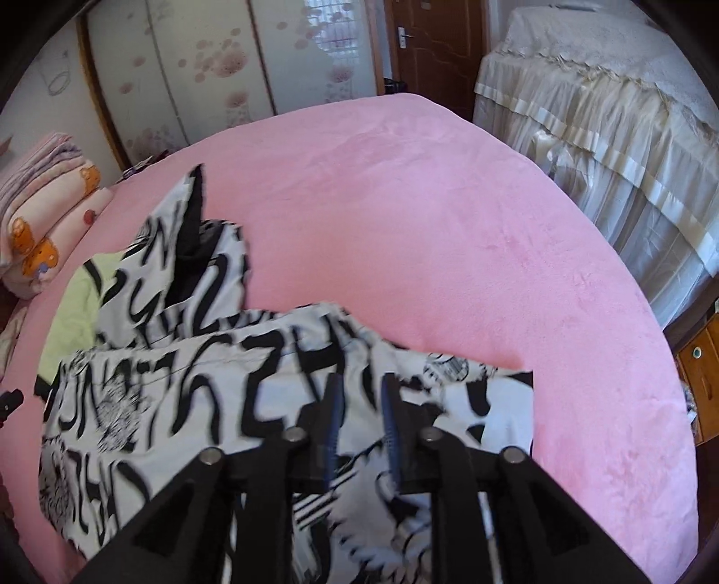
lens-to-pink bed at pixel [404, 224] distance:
33 cm
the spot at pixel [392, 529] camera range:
14 cm
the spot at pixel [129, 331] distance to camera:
26 cm
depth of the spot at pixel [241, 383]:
20 cm
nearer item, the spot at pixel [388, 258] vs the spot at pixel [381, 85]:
The spot at pixel [388, 258]
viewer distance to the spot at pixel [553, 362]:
20 cm
